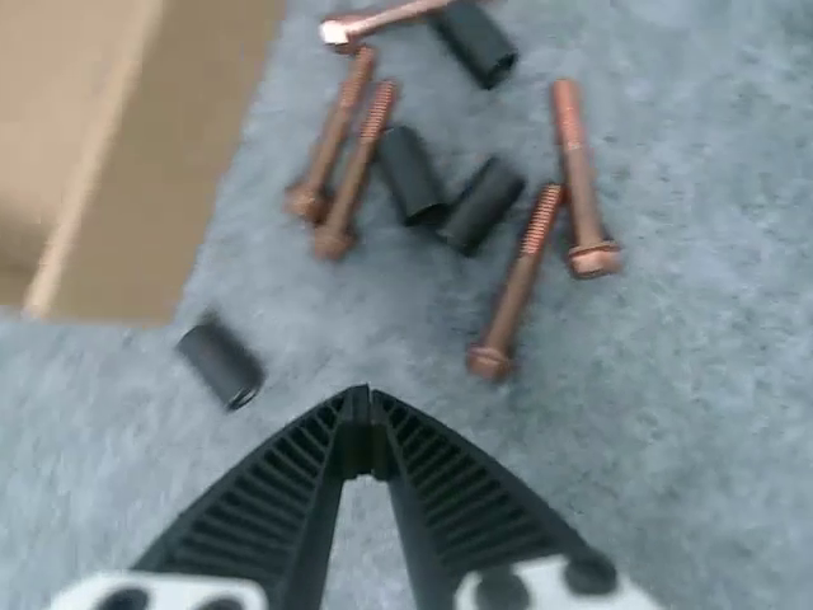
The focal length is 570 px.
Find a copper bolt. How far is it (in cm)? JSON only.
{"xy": [334, 238], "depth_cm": 22.0}
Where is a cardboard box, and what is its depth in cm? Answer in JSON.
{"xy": [125, 94], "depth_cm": 18.5}
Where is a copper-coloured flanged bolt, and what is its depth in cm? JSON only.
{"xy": [593, 254], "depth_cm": 19.5}
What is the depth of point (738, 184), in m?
0.201
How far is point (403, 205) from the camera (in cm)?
21.4
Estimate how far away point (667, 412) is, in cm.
19.9
